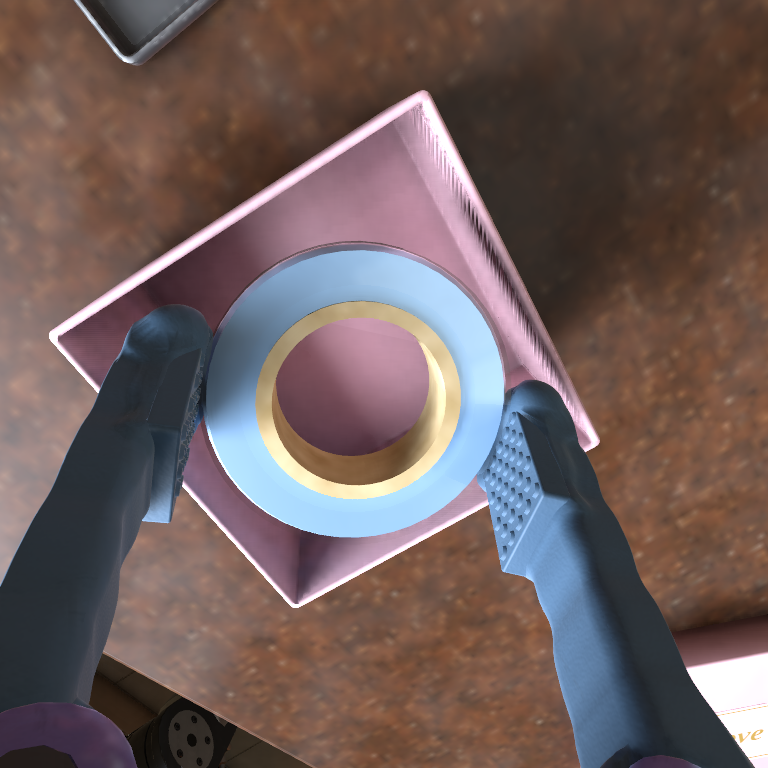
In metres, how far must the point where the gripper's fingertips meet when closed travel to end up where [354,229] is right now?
0.074

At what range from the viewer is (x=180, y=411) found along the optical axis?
0.097 metres

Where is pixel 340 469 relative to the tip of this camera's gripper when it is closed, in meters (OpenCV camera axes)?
(-0.004, 0.017, 0.003)

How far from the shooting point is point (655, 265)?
0.665 ft

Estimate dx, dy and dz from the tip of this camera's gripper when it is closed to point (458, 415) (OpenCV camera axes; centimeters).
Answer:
(2.4, 0.3, -0.6)

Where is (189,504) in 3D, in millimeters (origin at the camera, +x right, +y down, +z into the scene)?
(-75, 47, 222)

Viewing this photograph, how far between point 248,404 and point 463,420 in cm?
4.8

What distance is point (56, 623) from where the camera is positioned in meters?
0.062

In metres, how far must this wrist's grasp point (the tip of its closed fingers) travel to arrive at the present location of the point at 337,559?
0.062

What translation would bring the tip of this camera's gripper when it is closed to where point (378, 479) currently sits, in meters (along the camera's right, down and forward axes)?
(0.006, 0.018, -0.003)

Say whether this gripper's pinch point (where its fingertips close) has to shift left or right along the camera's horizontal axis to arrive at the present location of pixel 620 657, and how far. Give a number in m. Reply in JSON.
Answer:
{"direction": "right", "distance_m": 0.040}

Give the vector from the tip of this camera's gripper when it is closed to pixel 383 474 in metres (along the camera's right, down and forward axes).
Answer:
(0.007, 0.017, -0.001)

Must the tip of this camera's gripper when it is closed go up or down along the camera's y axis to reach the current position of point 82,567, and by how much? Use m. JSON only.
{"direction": "down", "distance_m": 0.018}

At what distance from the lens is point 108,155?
6.80 inches

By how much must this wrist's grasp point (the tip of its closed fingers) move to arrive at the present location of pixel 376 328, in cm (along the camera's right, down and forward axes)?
(0.4, -2.3, 6.4)

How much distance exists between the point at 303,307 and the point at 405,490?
0.048 metres

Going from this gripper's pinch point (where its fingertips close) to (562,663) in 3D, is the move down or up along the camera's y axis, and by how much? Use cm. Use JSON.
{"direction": "down", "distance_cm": 4.1}

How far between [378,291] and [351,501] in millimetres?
49

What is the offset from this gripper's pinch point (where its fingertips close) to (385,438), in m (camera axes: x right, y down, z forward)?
(0.007, 0.016, 0.081)

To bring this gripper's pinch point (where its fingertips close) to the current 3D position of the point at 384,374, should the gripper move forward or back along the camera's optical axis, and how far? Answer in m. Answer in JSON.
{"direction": "forward", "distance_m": 0.071}
